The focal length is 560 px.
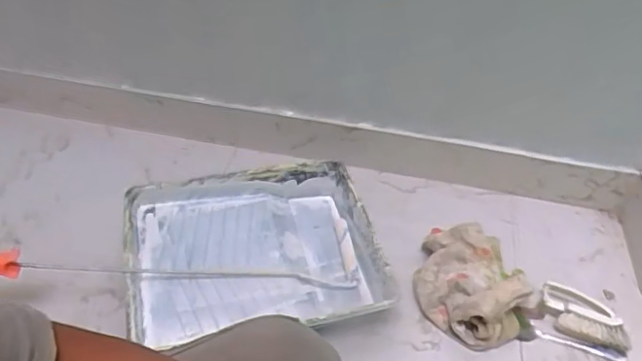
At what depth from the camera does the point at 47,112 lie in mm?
1058

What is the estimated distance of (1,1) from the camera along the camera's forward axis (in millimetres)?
883

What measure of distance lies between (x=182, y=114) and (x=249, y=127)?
0.400 ft

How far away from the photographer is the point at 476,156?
3.054 ft

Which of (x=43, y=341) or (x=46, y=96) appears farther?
(x=46, y=96)

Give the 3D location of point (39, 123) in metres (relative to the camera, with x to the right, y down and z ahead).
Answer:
(-0.542, -0.111, 1.082)

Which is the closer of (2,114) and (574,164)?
(574,164)

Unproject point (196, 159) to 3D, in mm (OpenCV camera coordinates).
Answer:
(-226, -39, 1014)

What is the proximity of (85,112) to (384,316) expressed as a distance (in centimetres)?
66.4

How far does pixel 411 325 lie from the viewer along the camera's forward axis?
0.775 metres

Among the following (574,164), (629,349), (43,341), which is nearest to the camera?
(43,341)

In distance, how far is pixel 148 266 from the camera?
30.66 inches

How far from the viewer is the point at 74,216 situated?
95.5cm

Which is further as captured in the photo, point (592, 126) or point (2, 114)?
point (2, 114)

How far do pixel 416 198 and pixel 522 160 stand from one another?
18.6 cm

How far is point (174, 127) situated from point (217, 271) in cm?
34.2

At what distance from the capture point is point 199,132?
39.74 inches

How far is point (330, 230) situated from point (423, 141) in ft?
0.707

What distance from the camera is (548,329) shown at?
2.562 feet

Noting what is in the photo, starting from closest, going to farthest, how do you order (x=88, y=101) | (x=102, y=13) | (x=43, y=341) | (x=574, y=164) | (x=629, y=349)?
(x=43, y=341), (x=629, y=349), (x=102, y=13), (x=574, y=164), (x=88, y=101)

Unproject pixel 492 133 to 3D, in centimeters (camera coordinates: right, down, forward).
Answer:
(27.4, -7.5, 88.7)

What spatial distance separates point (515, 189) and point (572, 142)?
0.120 meters

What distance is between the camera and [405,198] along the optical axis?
96.7 cm
